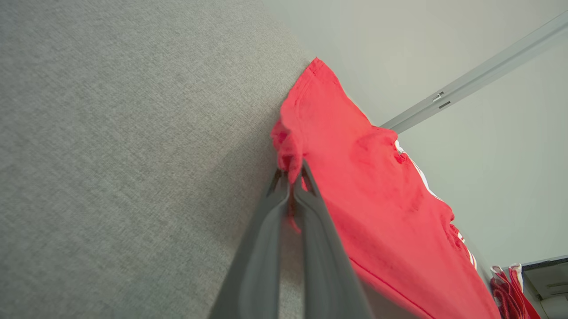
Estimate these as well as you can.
hey which is further back, the point at (294, 269) or the point at (457, 76)
Answer:
point at (457, 76)
Now determine: the point at (447, 91) or the point at (111, 257), which is farther from the camera?
Answer:
point at (447, 91)
how far away is the point at (457, 76) from the point at (200, 282)
In cm, please. Digits only.
Answer:
82.3
